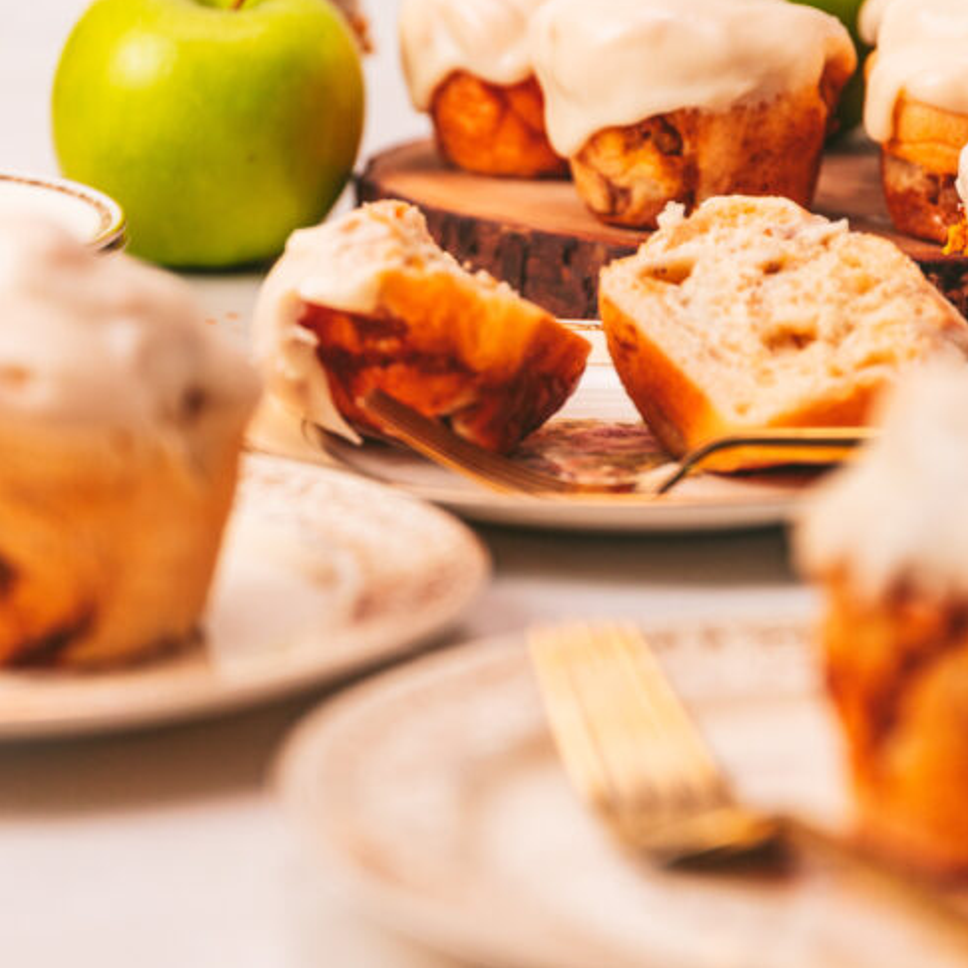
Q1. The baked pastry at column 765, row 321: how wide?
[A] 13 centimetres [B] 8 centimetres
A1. B

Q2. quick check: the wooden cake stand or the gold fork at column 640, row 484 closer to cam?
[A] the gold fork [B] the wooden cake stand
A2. A

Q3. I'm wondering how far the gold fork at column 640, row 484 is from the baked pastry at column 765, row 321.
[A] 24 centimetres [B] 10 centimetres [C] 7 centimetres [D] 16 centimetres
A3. C

